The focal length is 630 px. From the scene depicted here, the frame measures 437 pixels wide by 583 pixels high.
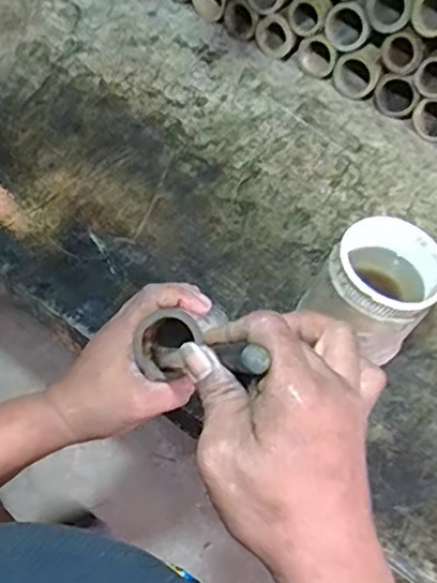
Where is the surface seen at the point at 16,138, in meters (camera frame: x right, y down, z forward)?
(-0.243, -0.181, 0.764)

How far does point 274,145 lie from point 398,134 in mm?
170

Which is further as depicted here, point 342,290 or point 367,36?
point 367,36

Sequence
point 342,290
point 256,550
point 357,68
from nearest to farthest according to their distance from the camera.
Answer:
point 256,550 < point 342,290 < point 357,68

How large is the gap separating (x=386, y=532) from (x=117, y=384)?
0.909 feet

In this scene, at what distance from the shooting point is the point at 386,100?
0.905 metres

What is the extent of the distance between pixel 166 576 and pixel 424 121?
0.702 meters

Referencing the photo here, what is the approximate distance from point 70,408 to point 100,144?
42.2 cm

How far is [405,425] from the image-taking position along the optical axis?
614 millimetres

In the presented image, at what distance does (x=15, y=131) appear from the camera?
770mm

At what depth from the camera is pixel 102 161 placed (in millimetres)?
763

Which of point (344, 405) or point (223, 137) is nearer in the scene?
point (344, 405)

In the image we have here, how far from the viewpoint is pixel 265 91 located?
0.886m

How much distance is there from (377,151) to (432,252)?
28.8cm

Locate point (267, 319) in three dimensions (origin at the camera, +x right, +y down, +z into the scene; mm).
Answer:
(22, 14, 300)

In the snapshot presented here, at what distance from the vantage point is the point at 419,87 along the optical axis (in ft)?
2.784

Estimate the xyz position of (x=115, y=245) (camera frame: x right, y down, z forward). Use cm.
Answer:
(-11.3, -4.8, 69.1)

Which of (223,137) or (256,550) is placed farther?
(223,137)

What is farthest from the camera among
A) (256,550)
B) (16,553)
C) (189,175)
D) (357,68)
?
(357,68)

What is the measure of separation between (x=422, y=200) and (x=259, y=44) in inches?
12.56

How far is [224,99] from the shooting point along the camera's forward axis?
2.833ft

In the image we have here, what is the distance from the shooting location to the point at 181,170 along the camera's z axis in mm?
771

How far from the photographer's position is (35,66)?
0.844 meters
